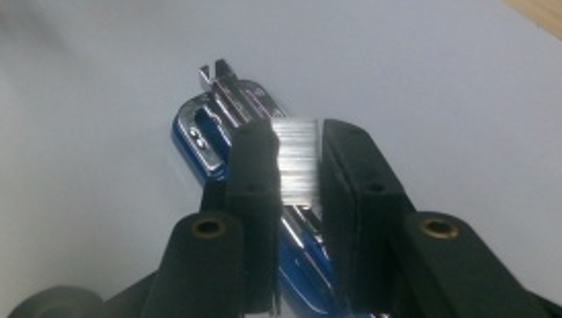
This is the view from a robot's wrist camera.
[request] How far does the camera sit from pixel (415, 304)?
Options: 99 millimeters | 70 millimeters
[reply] 70 millimeters
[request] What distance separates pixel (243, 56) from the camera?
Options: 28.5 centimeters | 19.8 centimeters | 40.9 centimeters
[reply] 28.5 centimeters
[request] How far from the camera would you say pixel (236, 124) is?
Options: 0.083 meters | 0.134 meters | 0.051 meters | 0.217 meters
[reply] 0.217 meters
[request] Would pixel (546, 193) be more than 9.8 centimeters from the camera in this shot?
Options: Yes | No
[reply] Yes
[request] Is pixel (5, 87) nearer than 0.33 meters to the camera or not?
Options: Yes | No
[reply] Yes
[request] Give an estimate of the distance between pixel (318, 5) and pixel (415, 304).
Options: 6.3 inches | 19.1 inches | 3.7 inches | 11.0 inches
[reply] 11.0 inches
